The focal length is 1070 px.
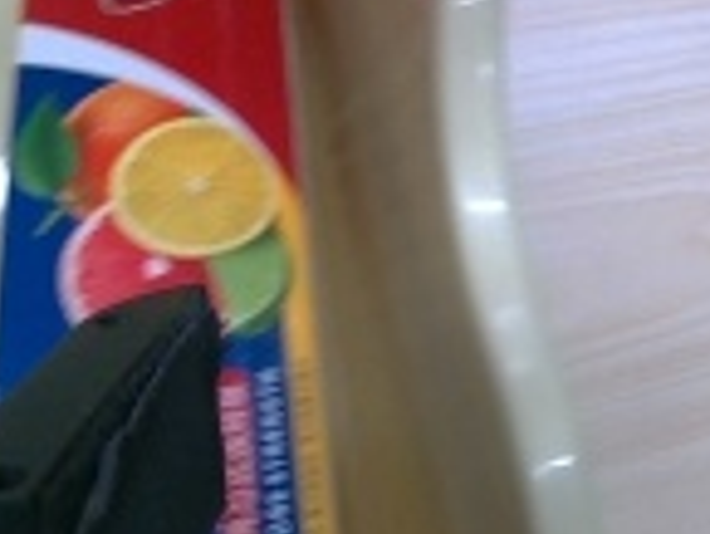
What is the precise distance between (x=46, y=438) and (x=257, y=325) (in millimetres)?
102

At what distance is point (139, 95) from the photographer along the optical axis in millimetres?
203

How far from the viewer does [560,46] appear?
31.2 centimetres

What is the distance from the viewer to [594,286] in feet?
1.019

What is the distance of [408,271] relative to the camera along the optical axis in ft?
0.629

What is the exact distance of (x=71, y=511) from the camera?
7.2 centimetres

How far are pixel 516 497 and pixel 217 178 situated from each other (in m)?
0.081

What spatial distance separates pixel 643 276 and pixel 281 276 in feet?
0.537

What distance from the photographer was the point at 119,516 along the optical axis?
0.261 feet

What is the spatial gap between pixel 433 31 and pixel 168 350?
0.278ft

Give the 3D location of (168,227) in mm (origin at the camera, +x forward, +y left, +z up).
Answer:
(187, 31, 7)

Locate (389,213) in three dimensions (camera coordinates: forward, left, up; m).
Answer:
(0.201, -0.007, 0.010)

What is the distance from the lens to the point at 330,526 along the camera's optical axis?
0.519 feet

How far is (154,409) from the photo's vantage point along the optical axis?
0.281 ft

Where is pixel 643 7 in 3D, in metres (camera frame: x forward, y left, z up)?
(0.316, -0.088, 0.079)

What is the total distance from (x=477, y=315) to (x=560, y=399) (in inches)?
0.68

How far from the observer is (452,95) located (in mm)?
161

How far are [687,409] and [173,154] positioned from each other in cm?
18.8
